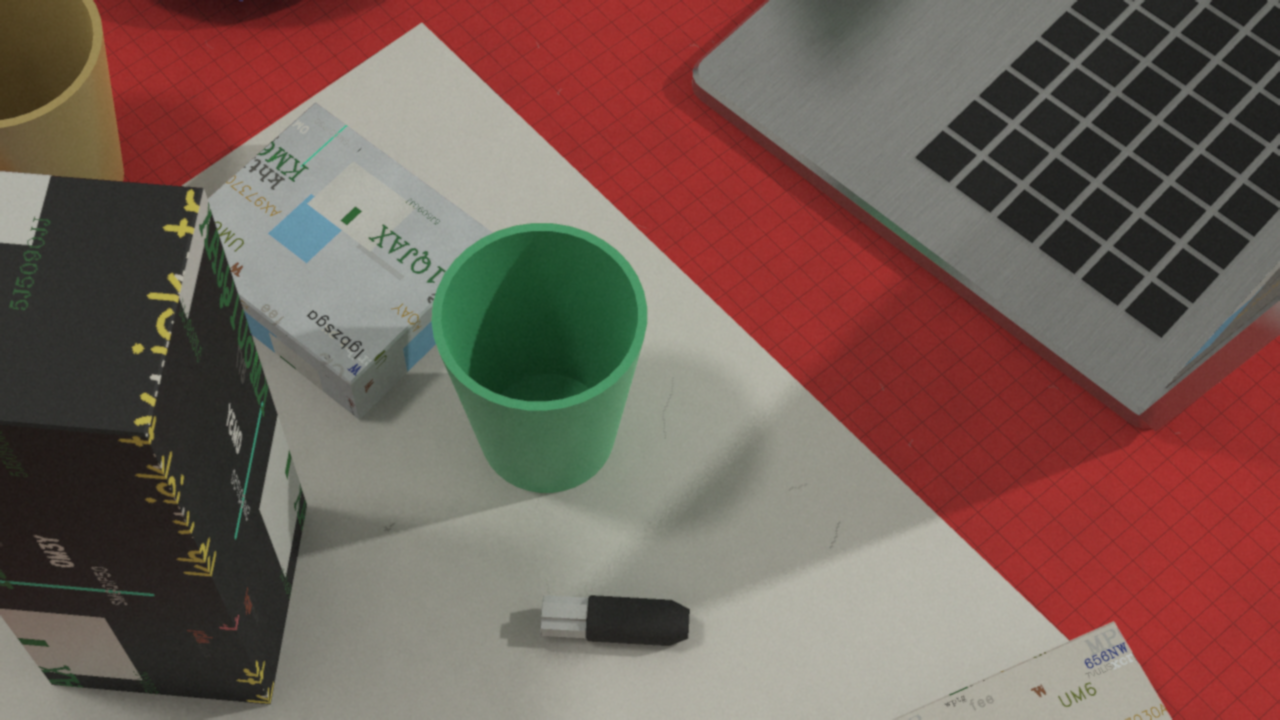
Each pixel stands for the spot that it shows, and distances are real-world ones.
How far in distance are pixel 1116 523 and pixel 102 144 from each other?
37.5 centimetres

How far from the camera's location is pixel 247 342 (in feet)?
1.89

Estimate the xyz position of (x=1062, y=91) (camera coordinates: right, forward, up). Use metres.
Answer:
(0.158, 0.757, 0.101)

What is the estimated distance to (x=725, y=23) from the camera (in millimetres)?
787

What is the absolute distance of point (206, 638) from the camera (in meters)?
0.60

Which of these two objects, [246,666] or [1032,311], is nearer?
[246,666]

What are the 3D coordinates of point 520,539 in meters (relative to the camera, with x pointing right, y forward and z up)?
(-0.040, 0.682, -0.061)

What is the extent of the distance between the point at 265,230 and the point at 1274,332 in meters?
0.34

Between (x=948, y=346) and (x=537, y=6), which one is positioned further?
(x=537, y=6)

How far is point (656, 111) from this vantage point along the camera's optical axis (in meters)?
0.77

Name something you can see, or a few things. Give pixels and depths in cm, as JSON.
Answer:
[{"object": "box", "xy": [338, 256], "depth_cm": 70.2}, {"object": "cup", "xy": [541, 347], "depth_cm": 69.5}]

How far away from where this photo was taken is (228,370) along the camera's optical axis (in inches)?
21.92

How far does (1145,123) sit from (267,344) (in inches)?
13.06

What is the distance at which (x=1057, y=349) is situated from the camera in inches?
27.83

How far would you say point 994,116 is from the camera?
75.1cm

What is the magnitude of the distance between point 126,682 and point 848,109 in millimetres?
330

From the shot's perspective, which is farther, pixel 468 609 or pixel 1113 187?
pixel 1113 187

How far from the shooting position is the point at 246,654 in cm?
61.2
